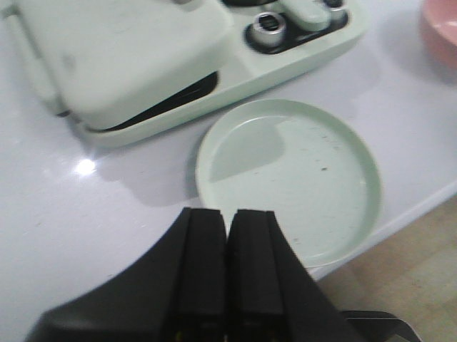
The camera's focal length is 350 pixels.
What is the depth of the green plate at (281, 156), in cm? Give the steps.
True size ≈ 18.8 cm
Edge pixels: (207, 133), (376, 219)
Apparent size = √((376 - 207)² + (219 - 133)²) = 190 px
Distance from the camera = focal length · true size / apparent size = 350 · 18.8 / 190 = 34.6 cm
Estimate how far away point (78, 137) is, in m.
0.388
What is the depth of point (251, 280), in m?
0.078
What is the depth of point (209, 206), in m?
0.339
